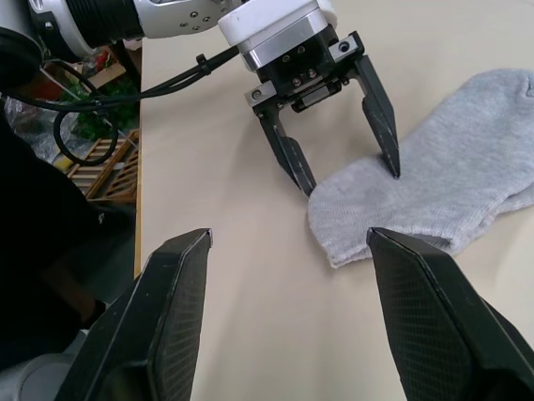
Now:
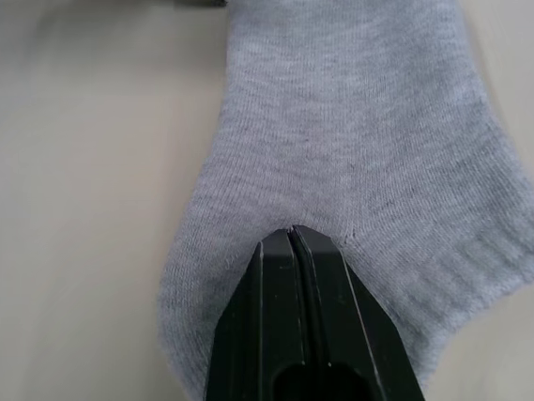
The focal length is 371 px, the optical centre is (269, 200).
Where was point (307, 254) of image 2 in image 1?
on the gripper
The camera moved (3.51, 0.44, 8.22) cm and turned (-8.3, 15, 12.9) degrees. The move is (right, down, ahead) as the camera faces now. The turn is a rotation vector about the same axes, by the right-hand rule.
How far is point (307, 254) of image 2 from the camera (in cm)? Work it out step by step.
Same point in image 1: it moves with the camera, so can't triangulate
Depth by eye: about 7.4 cm
